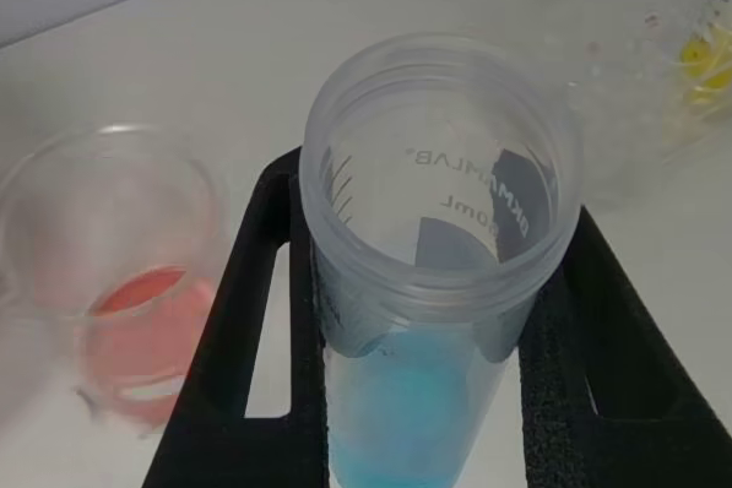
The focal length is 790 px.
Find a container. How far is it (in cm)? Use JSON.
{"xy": [443, 151], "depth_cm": 11.8}
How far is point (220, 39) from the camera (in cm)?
46.3
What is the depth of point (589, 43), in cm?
45.2
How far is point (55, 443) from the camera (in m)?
0.334
